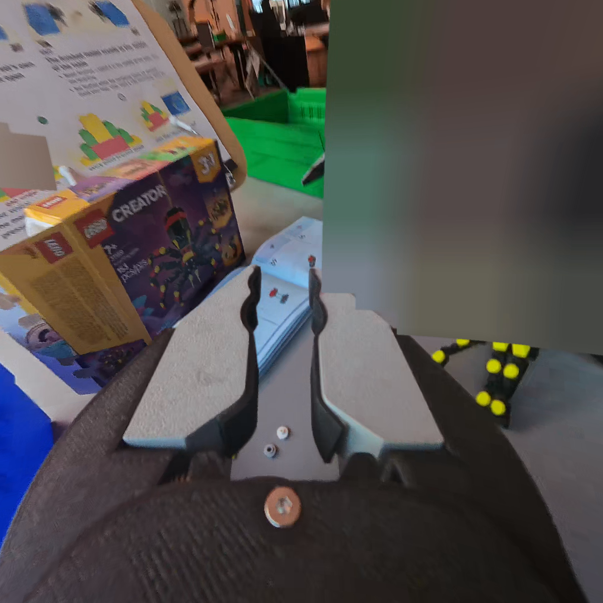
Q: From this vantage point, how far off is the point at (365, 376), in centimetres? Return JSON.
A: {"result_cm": 8.0}
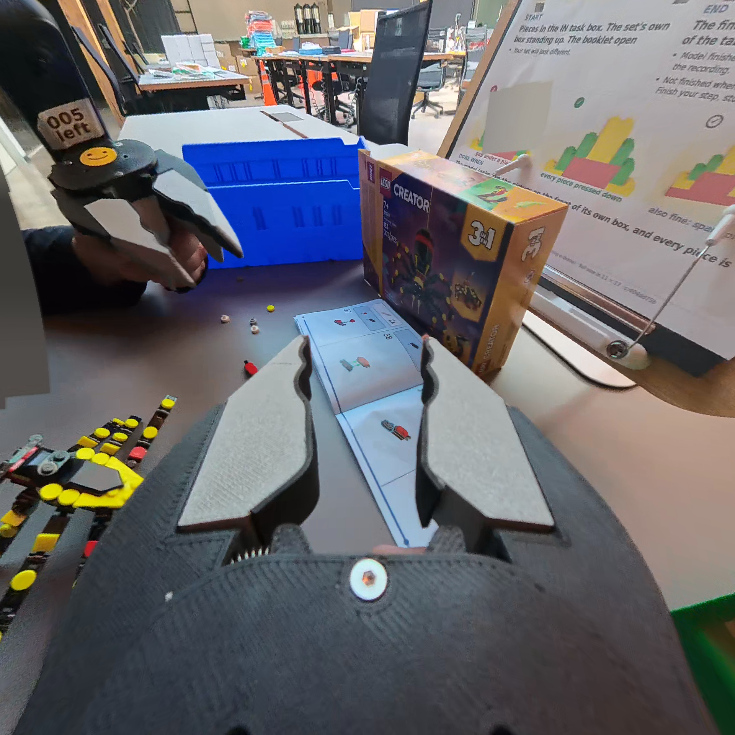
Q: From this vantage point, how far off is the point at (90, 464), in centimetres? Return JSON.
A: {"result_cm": 17.8}
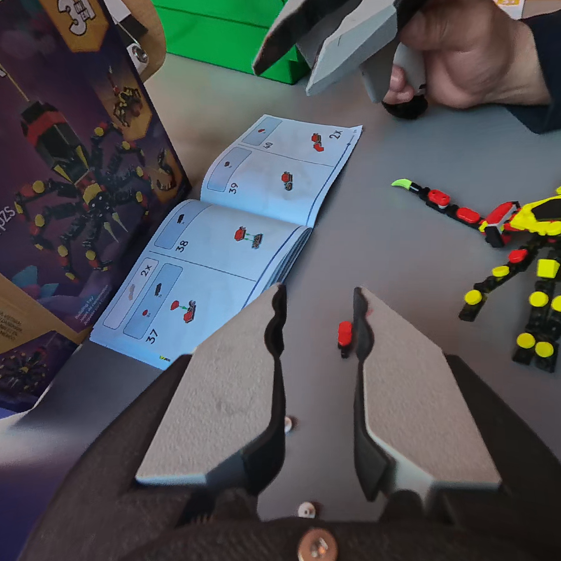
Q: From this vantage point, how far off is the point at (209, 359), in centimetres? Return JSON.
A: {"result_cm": 9.3}
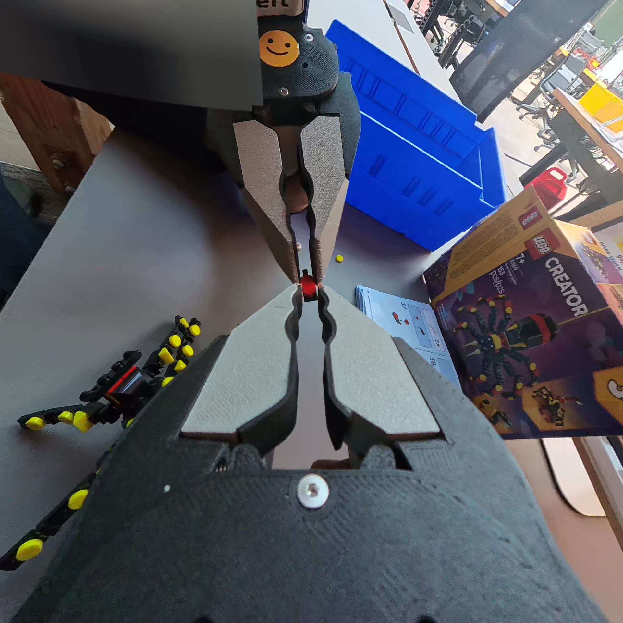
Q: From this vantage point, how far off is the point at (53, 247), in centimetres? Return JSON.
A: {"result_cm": 20.0}
